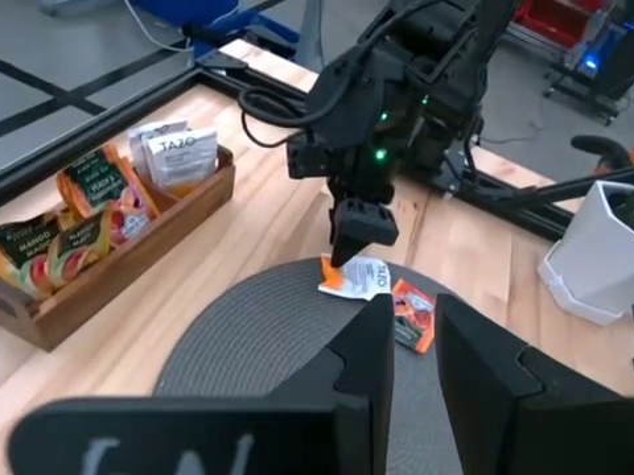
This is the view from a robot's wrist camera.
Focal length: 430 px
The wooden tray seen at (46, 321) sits 13.1in from the gripper's fingertips.
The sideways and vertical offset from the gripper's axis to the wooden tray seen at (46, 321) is 10.2in to the left and 4.3in down.
